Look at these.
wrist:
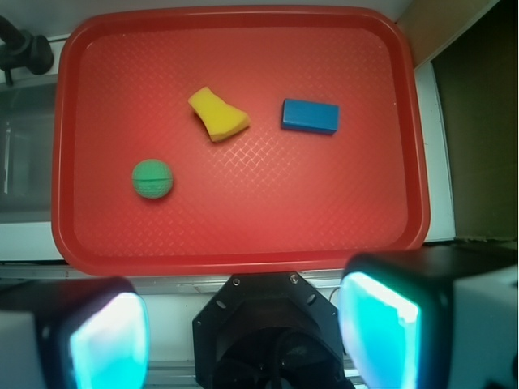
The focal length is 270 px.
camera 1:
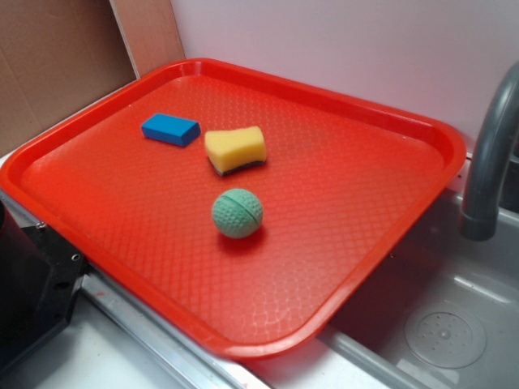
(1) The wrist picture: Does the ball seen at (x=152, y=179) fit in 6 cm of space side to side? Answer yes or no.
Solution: yes
